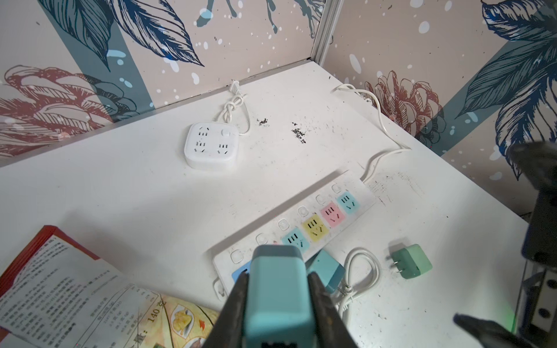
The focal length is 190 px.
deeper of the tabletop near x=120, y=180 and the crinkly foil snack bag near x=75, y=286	tabletop
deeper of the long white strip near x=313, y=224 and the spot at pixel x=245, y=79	spot at pixel x=245, y=79
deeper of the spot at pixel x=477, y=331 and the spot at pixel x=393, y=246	spot at pixel x=393, y=246
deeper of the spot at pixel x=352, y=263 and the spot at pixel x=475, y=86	spot at pixel x=475, y=86
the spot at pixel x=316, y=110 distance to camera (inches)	21.3
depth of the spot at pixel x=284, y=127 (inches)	19.0
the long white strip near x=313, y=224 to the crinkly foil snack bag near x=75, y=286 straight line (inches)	11.7
